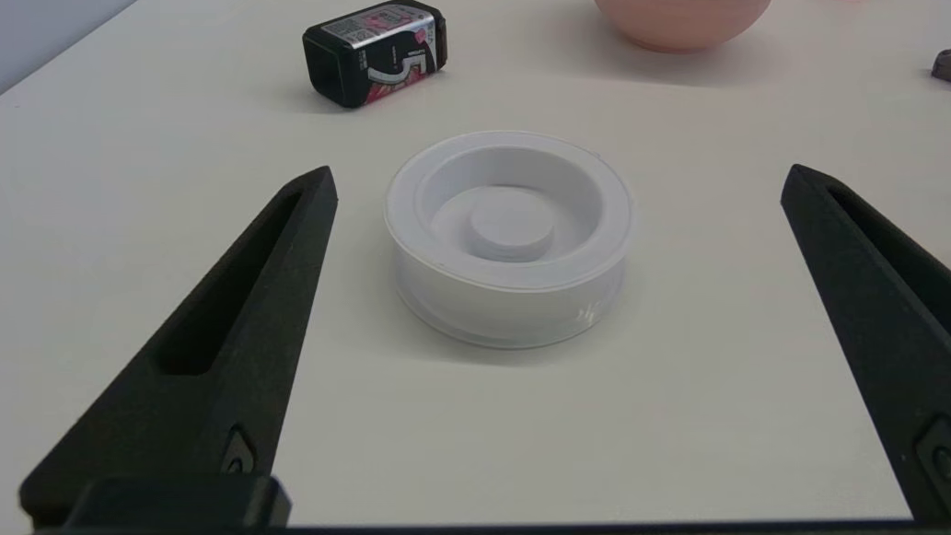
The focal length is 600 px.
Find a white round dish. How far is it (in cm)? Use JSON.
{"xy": [511, 220], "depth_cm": 25.9}
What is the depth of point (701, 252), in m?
0.276
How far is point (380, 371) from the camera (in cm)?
21.9
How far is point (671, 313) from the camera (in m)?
0.247
